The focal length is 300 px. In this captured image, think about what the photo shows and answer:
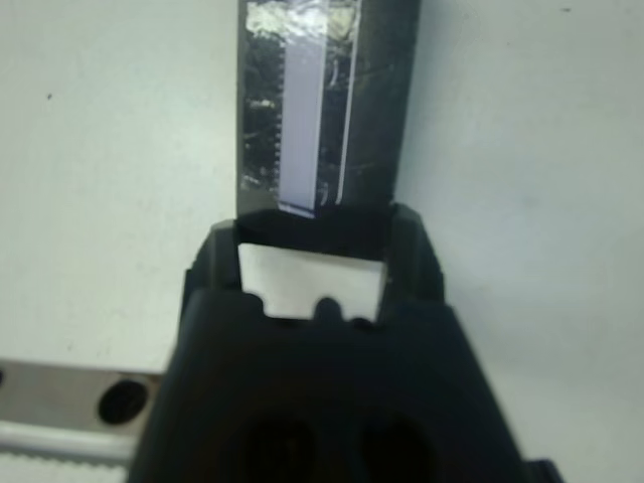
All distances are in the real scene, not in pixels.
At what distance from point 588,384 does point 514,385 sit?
26 mm

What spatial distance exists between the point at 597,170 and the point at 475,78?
55 mm

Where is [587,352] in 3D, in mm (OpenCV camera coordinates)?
(105, 41, 108)

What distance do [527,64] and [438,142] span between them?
0.136 feet

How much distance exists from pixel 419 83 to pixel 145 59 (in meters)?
0.121

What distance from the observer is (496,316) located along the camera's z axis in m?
0.114

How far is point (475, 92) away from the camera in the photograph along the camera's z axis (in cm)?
11.2

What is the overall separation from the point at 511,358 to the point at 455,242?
0.162ft

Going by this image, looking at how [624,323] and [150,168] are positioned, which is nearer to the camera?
[624,323]

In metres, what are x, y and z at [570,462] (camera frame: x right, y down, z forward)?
(0.103, 0.086, 0.110)

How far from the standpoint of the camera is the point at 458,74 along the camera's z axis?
113 mm

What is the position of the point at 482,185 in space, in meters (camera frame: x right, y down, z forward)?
(0.068, -0.022, 0.112)

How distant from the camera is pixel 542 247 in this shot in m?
0.109

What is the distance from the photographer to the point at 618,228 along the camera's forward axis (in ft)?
0.342

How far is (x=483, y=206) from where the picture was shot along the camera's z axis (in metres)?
0.113

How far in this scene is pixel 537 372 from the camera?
0.111m

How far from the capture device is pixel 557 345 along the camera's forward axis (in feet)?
0.360

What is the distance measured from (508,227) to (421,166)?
40mm

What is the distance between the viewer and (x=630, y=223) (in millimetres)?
103

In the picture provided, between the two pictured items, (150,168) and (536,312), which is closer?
(536,312)
